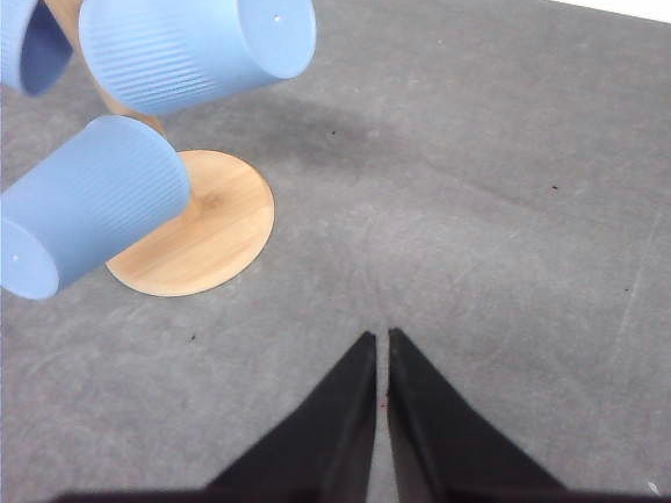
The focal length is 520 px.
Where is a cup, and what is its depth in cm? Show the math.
Position in the image: (181, 35)
Edge pixels: (81, 47), (314, 24)
Span in pixels = √((314 − 81)² + (47 − 24)²) = 234 px
True span ≈ 12.5 cm
Distance from the camera = focal length × true span / span in pixels = 520 × 12.5 / 234 = 27.8 cm
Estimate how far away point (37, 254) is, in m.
0.265
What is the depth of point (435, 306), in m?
0.436
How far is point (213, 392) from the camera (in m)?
0.395
